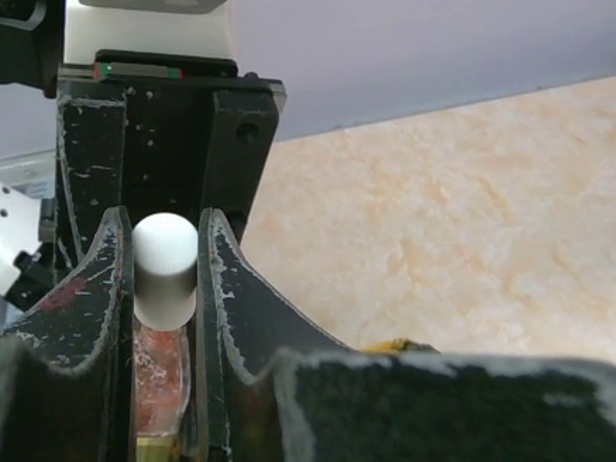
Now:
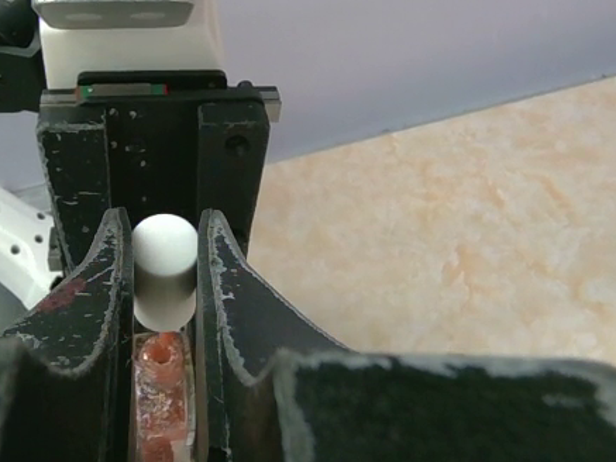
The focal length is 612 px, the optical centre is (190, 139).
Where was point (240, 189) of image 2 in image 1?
[244, 175]
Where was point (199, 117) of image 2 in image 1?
[215, 102]
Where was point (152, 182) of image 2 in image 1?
[156, 161]
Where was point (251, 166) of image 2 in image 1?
[257, 154]
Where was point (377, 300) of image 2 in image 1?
[325, 287]
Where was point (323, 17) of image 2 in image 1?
[287, 12]
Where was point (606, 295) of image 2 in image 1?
[534, 289]
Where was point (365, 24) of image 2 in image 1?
[327, 22]
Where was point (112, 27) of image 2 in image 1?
[133, 4]
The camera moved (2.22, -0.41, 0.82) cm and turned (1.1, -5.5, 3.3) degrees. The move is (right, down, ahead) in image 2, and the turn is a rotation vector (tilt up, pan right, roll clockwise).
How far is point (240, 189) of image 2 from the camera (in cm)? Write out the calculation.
Same point in image 1: (244, 175)
Lens distortion: small
Corrected for the turn = (244, 175) rotated by (-1.1, 5.5, -3.3) degrees = (306, 182)
Disparity in x = 306 - 240 = 66 px
Pixels from centre = 306 - 190 = 116 px
Depth = (focal length · move right - pixels from centre · move ahead) / disparity = (612 · 2.22 - 116 · 0.82) / 66 = (1358.64 - 95.12) / 66 = 1263.52 / 66 = 19.1 cm
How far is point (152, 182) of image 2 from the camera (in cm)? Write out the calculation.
Same point in image 1: (156, 161)
Lens distortion: small
Corrected for the turn = (156, 161) rotated by (-1.1, 5.5, -3.3) degrees = (216, 173)
Disparity in x = 216 - 152 = 64 px
Pixels from centre = 216 - 190 = 26 px
Depth = (focal length · move right - pixels from centre · move ahead) / disparity = (612 · 2.22 - 26 · 0.82) / 64 = (1358.64 - 21.32) / 64 = 1337.32 / 64 = 20.9 cm
